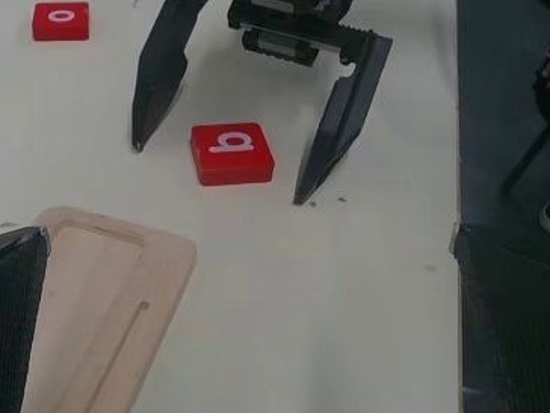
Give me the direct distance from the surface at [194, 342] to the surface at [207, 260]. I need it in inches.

approximately 1.4 inches

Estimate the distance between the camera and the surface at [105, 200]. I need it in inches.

approximately 9.0 inches

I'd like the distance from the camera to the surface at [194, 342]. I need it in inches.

approximately 7.4 inches

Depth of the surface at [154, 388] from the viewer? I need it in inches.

approximately 6.8 inches

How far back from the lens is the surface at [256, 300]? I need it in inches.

approximately 8.0 inches

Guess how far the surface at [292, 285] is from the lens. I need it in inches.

approximately 8.3 inches

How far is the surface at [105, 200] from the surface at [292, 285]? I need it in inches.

approximately 3.2 inches

